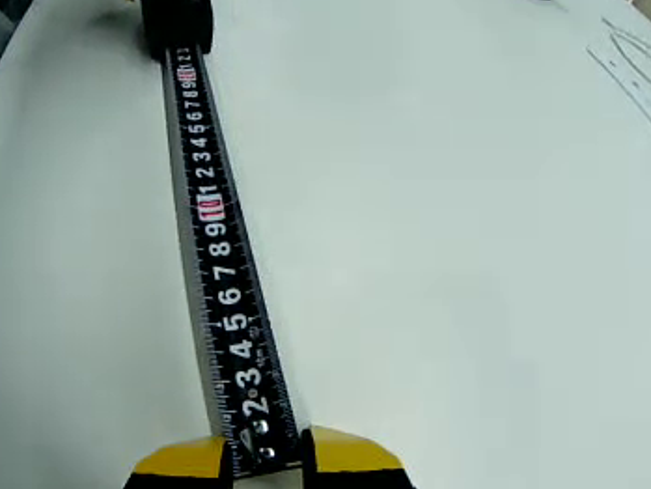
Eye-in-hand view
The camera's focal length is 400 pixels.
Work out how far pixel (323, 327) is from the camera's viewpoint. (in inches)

5.8 inches

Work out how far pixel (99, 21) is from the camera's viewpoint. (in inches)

9.9 inches

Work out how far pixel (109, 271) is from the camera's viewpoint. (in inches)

5.8 inches

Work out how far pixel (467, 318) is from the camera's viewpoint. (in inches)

6.2 inches

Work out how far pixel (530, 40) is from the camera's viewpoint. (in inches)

12.3 inches

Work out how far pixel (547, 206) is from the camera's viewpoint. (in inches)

7.8 inches

